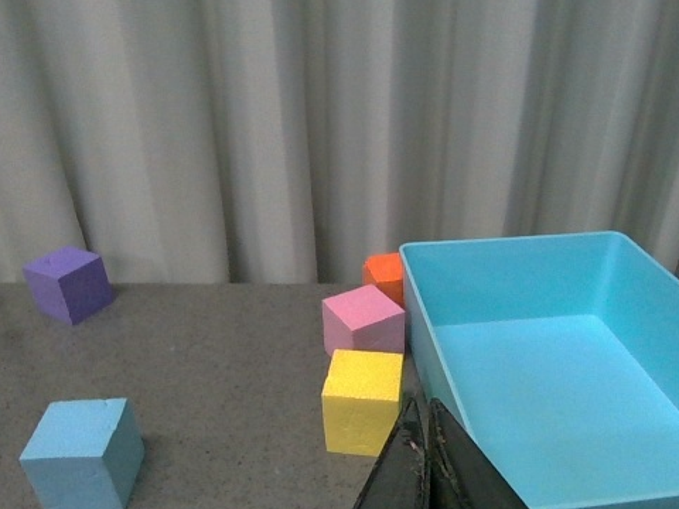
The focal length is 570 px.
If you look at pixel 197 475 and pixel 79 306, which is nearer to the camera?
pixel 197 475

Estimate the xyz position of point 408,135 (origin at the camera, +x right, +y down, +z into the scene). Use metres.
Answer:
(0.079, -0.137, 0.653)

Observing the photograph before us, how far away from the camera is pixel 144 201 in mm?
661

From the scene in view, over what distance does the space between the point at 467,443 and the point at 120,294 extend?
0.667m

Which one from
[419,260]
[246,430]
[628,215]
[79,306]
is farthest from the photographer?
[628,215]

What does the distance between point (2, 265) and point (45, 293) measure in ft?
0.435

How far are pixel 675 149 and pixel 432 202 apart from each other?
28.6cm

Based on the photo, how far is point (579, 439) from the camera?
1.489ft

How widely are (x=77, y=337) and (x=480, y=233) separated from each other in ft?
1.559

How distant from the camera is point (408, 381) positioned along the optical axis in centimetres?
52.8

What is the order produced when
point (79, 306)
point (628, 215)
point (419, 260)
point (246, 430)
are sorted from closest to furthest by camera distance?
point (246, 430) < point (419, 260) < point (79, 306) < point (628, 215)

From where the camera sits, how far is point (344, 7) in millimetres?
604

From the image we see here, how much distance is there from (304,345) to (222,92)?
0.292m

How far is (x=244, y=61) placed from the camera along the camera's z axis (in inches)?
23.69

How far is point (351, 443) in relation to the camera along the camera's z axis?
443 mm

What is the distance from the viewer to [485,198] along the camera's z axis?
0.664 m

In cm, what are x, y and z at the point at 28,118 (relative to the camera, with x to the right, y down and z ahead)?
(-32.9, -14.5, 61.6)

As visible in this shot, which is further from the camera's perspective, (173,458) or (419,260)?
(419,260)

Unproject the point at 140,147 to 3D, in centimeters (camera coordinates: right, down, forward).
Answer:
(-21.5, -11.5, 62.5)

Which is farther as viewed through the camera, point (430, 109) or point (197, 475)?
point (430, 109)

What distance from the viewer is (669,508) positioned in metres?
0.293

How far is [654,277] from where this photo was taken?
20.29 inches

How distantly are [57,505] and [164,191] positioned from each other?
35.1 centimetres
